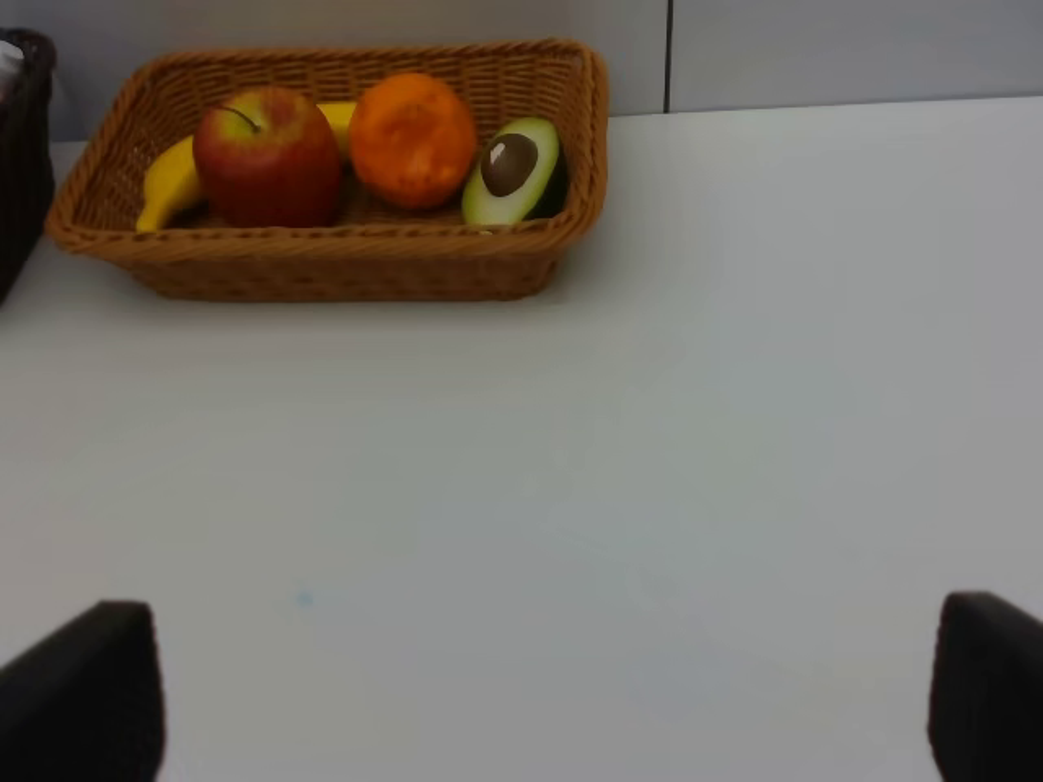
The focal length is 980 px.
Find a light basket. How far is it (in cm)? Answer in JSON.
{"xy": [328, 263], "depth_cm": 51.2}
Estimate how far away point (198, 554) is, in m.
0.452
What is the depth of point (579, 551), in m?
0.437
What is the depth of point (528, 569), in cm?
43.3
